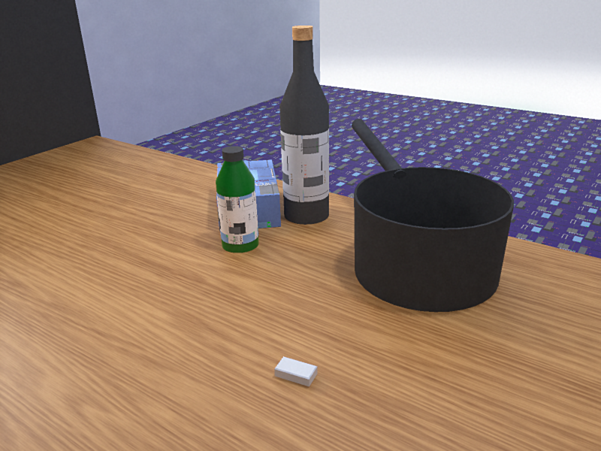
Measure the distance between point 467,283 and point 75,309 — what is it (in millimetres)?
489

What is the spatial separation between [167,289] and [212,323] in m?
0.10

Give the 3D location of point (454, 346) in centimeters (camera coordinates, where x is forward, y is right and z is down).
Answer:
(62.0, 17.3, 13.6)

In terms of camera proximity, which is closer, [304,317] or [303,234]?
[304,317]

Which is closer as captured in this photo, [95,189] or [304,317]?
[304,317]

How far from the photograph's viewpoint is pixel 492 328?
0.65 m

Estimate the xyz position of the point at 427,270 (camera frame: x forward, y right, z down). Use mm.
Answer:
(654, 150, 54)

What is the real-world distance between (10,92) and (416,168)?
892mm

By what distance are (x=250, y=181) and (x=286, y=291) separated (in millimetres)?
169

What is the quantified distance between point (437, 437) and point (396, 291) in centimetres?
21.1

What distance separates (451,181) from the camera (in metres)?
0.80

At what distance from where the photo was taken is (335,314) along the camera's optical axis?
0.68 m

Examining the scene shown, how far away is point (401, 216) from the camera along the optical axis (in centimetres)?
83.1

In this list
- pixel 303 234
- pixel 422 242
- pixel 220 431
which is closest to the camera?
pixel 220 431

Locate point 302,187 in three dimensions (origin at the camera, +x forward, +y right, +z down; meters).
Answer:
(0.876, 0.003, -0.060)

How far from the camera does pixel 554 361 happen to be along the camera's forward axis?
595 mm

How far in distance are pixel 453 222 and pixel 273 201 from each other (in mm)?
277

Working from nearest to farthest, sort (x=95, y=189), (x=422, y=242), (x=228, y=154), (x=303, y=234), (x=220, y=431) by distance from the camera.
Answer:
(x=220, y=431)
(x=422, y=242)
(x=228, y=154)
(x=303, y=234)
(x=95, y=189)

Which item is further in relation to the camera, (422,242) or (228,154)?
(228,154)

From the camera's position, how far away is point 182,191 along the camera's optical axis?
1043 millimetres

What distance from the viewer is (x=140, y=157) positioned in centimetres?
122.2

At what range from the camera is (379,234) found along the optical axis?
0.67 meters

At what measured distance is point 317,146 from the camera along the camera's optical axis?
851 millimetres
